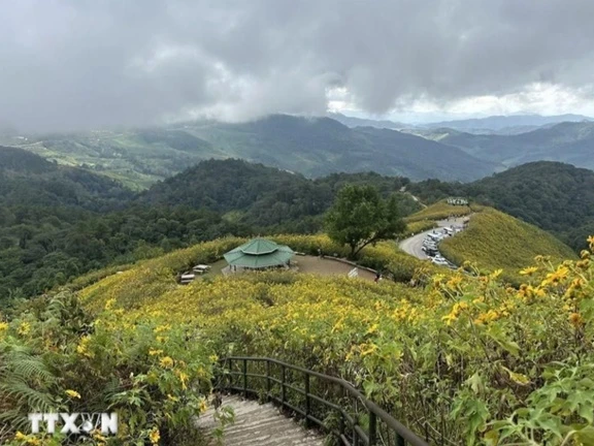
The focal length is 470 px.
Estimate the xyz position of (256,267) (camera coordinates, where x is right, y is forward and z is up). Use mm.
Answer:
(-1882, 21747, -2078)

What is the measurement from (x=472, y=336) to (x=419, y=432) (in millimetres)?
794

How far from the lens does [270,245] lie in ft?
76.4

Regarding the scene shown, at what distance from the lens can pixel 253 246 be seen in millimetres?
22952

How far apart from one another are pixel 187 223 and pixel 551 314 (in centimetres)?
6941

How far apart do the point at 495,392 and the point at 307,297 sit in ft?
39.4

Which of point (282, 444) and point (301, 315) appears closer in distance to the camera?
point (282, 444)

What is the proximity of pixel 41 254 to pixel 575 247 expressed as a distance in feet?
233

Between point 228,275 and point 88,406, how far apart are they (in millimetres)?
17070

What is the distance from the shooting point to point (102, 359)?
3398 millimetres

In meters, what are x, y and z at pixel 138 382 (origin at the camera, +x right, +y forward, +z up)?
(-1.15, 3.42, -1.16)

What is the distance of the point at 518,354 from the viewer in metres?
2.04

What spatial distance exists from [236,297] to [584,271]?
12.9 m

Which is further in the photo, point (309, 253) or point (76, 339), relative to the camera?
point (309, 253)

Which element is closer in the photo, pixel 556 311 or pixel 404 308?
pixel 556 311

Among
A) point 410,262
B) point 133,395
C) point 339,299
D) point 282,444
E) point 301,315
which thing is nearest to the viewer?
point 133,395

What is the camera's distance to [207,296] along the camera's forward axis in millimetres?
15120

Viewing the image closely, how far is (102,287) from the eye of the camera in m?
21.8

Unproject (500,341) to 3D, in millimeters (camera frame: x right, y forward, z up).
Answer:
(836, 1926, -485)

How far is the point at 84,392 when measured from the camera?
3322 mm

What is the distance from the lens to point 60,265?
5208 cm

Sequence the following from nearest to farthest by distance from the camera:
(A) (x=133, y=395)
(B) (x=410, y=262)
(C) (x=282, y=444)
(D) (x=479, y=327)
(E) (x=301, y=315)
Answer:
(D) (x=479, y=327) → (A) (x=133, y=395) → (C) (x=282, y=444) → (E) (x=301, y=315) → (B) (x=410, y=262)

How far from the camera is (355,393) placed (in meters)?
3.18
